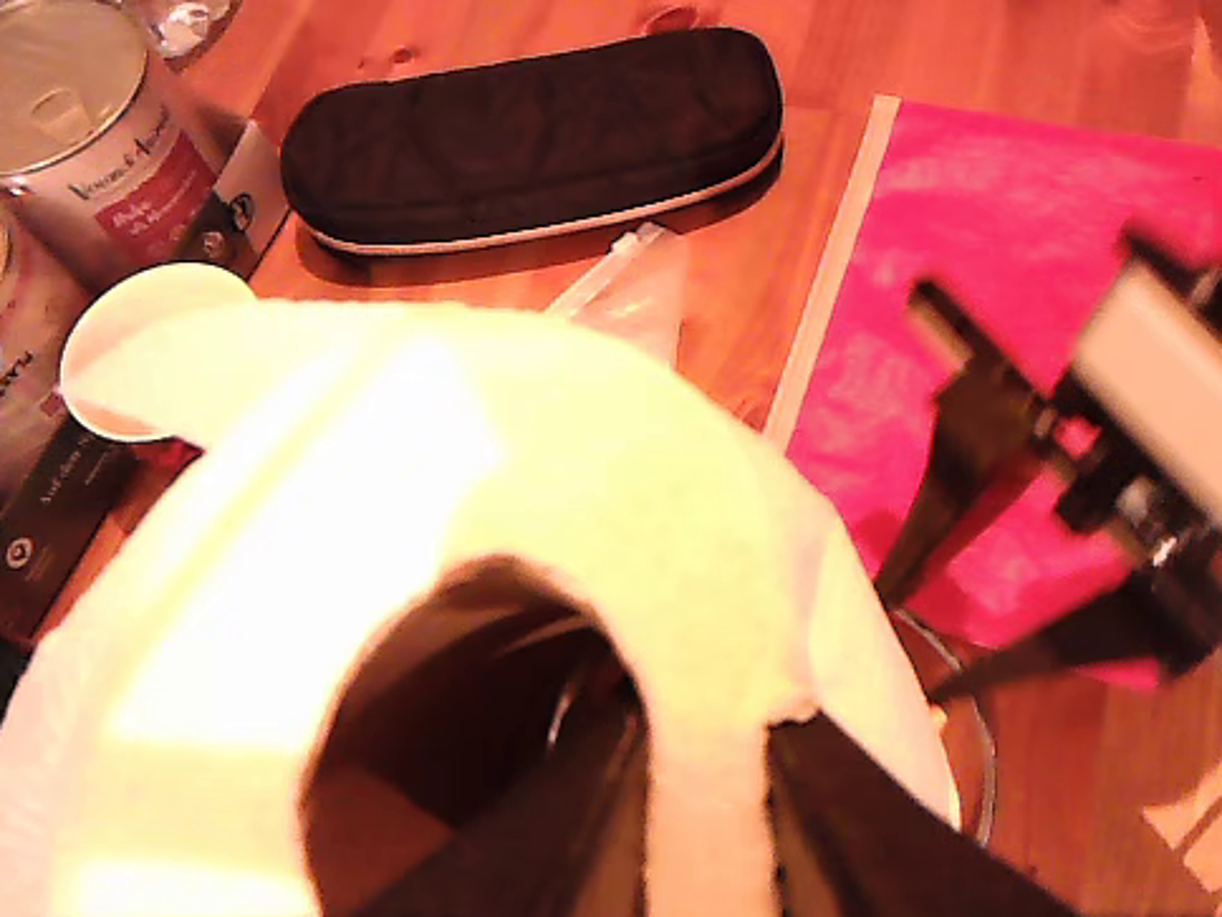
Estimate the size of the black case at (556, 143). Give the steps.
True size ≈ 23.4 cm
Opposite edges: (284, 188), (784, 106)
Size in pixels = √((784 - 284)² + (188 - 106)²) = 507 px
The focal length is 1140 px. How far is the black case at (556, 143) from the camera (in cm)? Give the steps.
Distance from the camera = focal length × true size / size in pixels = 1140 × 23.4 / 507 = 52.6 cm
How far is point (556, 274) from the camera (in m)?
0.544
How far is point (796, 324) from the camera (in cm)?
51.4
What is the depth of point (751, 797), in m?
0.105
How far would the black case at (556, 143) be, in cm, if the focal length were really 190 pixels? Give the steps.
Distance from the camera = focal length × true size / size in pixels = 190 × 23.4 / 507 = 8.8 cm
